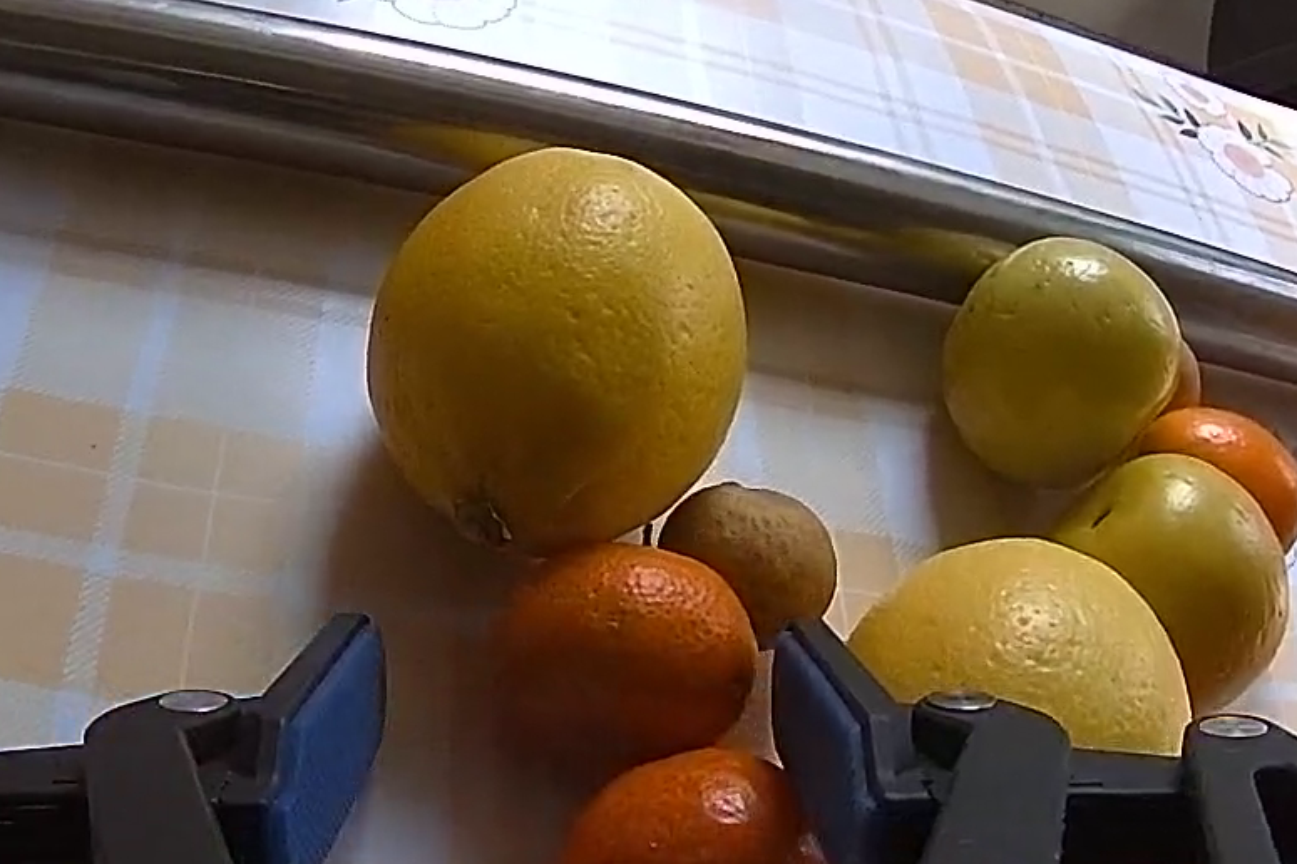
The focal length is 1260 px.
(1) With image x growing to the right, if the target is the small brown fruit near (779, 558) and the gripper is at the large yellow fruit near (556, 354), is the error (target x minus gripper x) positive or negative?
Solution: Positive.
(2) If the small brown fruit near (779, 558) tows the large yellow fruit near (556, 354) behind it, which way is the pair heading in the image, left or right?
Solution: Right.
